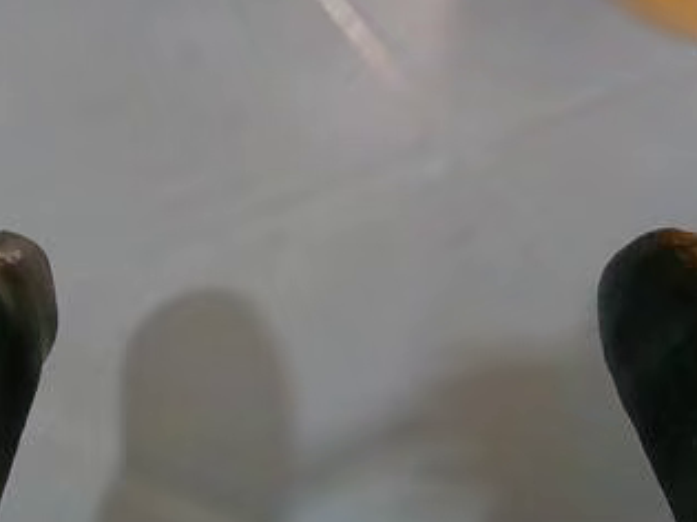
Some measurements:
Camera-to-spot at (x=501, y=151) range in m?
0.20 m
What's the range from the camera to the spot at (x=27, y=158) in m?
0.19 m
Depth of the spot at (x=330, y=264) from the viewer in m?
0.17 m
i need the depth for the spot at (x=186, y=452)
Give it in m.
0.14 m
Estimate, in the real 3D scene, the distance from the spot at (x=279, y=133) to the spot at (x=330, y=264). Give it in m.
0.04 m
